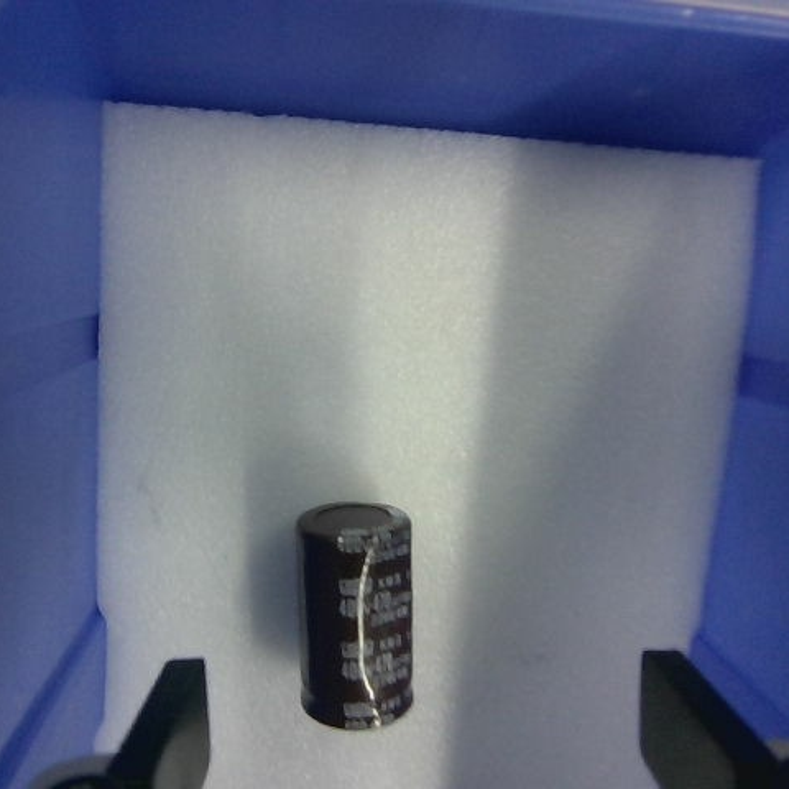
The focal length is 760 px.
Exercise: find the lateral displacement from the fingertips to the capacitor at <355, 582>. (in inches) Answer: 0.5 left
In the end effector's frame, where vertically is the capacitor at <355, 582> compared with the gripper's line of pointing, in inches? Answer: 0.3 up
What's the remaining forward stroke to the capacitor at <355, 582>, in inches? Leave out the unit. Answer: 1.4
